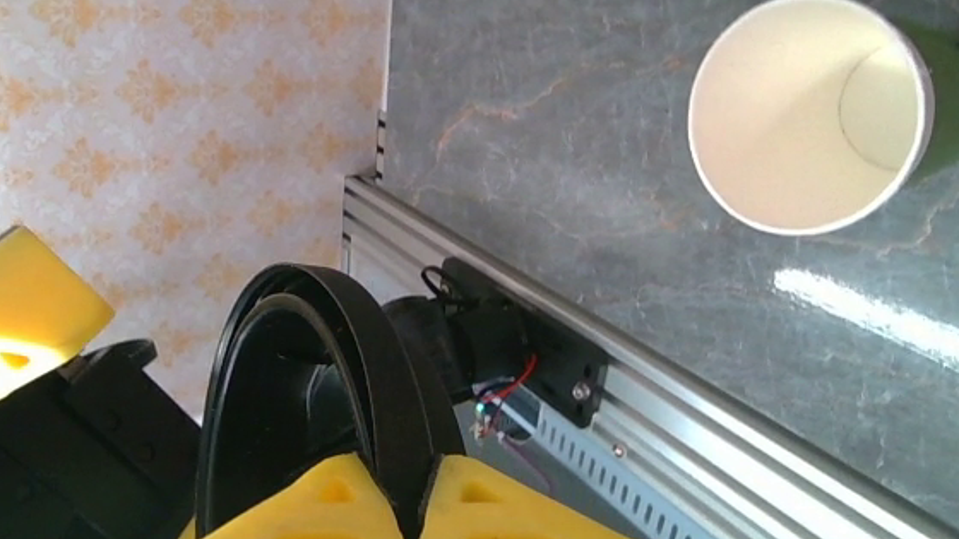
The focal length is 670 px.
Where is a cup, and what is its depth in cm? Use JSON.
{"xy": [812, 101], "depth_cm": 31.7}
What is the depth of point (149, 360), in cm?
23.2
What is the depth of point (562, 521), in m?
0.073
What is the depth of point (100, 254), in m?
0.674
